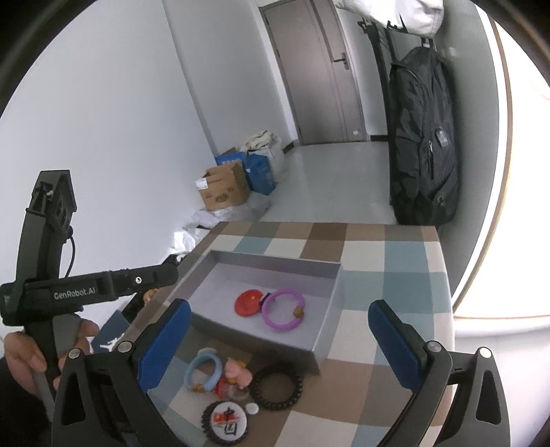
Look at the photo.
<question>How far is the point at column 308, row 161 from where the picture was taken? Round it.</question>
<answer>The camera is 1.97 meters from the point at column 308, row 161.</answer>
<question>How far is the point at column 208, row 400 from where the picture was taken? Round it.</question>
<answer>The camera is 0.17 meters from the point at column 208, row 400.</answer>
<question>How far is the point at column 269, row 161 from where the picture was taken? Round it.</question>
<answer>The camera is 1.49 meters from the point at column 269, row 161.</answer>
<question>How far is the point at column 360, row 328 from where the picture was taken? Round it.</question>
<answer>The camera is 0.20 meters from the point at column 360, row 328.</answer>
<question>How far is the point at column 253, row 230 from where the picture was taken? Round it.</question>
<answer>The camera is 0.41 meters from the point at column 253, row 230.</answer>
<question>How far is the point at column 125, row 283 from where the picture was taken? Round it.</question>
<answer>The camera is 0.12 meters from the point at column 125, row 283.</answer>
